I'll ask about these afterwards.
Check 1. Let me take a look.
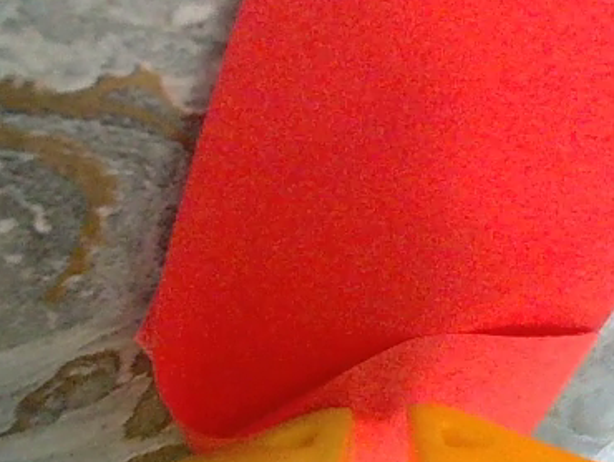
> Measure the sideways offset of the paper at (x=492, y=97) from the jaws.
About 1.3 centimetres right, I think.
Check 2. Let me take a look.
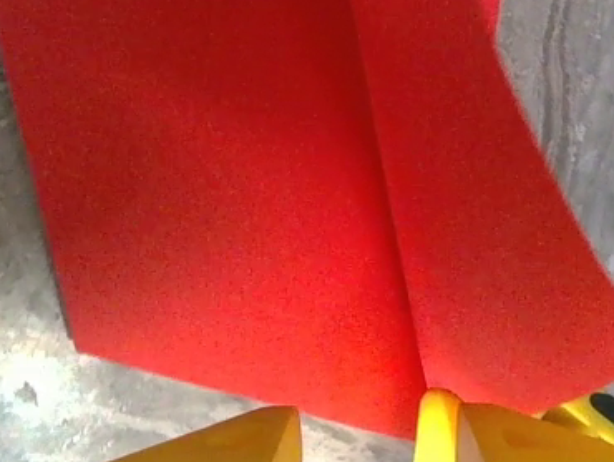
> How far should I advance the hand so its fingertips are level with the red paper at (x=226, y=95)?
About 3.0 centimetres along the axis.
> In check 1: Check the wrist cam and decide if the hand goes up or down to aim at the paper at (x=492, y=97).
Up in the wrist-cam view.
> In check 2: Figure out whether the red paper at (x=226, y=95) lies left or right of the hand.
Easy: left.
